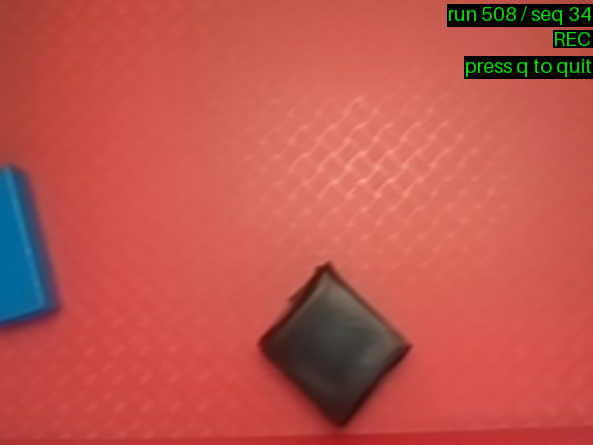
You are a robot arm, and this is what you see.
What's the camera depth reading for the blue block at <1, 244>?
295mm
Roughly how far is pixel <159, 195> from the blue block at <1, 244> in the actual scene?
66mm
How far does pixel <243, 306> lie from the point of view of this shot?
292mm
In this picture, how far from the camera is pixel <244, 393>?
287mm
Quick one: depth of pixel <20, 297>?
291mm
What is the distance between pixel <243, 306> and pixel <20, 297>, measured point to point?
88mm
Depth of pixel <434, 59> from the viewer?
302mm
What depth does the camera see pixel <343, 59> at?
305mm
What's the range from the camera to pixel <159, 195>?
302mm
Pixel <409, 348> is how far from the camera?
278mm
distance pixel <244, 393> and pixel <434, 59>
158mm
